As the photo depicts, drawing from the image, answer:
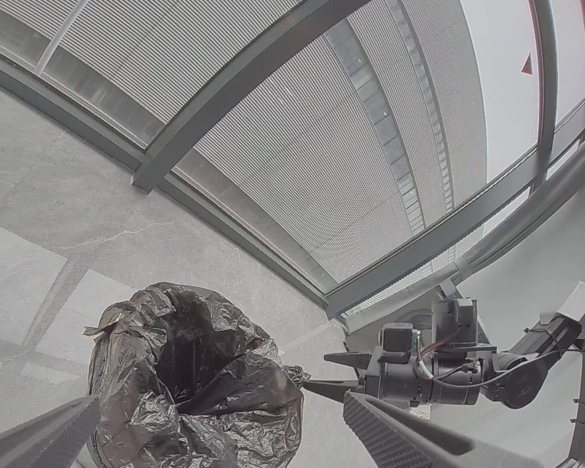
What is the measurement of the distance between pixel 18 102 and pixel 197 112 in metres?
0.531

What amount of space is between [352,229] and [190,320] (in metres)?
1.250

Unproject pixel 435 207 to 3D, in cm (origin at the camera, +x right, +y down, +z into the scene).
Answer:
(87.7, -17.2, 156.1)

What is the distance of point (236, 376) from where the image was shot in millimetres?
277

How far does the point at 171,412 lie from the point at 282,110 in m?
0.900

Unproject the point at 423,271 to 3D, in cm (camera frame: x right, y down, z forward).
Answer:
(94.3, 24.2, 181.5)

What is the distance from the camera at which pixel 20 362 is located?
18.9cm

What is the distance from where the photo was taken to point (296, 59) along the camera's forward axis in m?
0.750

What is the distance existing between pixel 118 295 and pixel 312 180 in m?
0.873

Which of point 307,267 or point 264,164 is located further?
point 307,267

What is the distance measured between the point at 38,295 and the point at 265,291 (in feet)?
2.825

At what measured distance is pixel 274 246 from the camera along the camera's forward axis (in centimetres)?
130.1

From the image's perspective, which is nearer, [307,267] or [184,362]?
[184,362]

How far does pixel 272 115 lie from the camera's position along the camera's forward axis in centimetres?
85.3

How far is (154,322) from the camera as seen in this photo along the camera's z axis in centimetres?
18.6

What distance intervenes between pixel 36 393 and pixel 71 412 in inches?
13.13

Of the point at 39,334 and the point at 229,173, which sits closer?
the point at 39,334

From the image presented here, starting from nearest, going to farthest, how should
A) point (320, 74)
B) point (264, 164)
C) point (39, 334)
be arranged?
point (39, 334), point (320, 74), point (264, 164)

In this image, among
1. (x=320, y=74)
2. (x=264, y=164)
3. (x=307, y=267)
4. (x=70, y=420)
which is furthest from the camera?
(x=307, y=267)

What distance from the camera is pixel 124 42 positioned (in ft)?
1.800

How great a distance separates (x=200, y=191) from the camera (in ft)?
3.093

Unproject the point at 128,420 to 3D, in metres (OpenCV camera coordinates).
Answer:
(-0.096, 0.116, 0.111)

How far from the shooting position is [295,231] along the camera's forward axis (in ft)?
4.195
